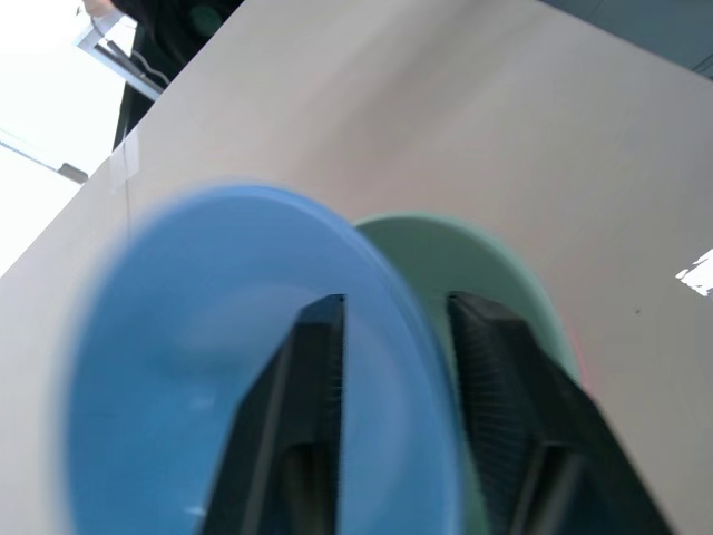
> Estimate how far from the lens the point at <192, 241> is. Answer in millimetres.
about 124 millimetres
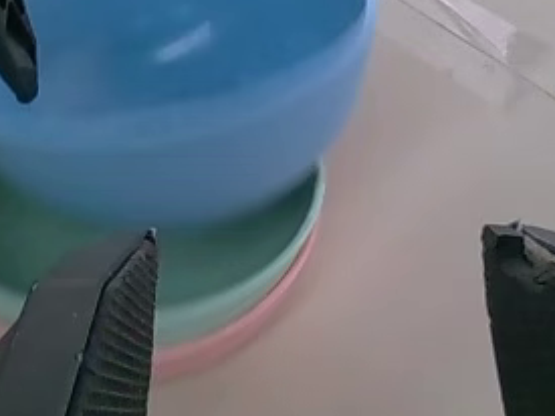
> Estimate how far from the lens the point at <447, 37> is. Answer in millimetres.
about 408 millimetres
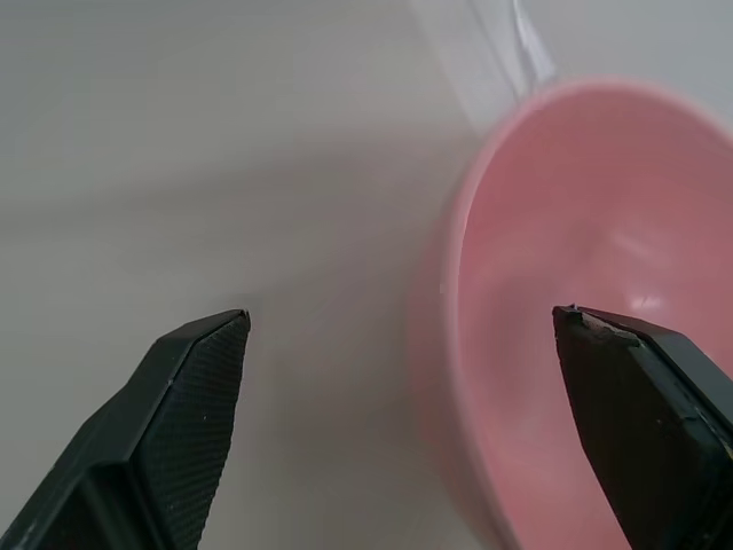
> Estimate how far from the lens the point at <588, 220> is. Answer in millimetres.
about 157 millimetres
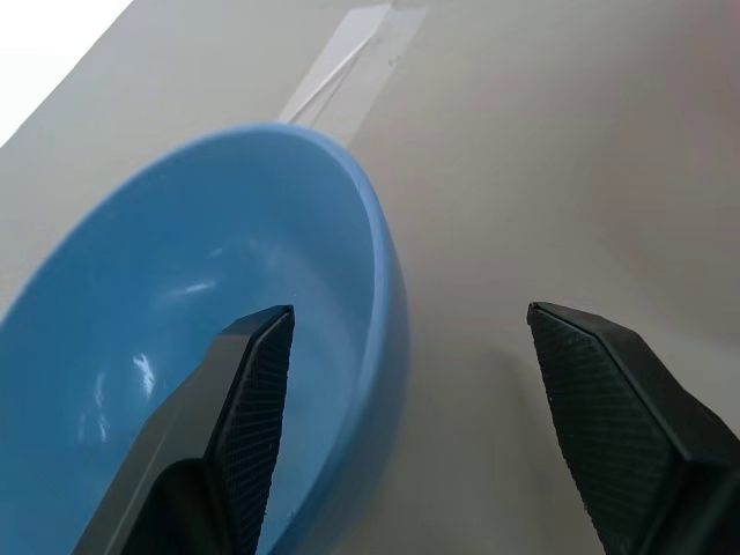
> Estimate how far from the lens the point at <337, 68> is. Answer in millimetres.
about 248 millimetres
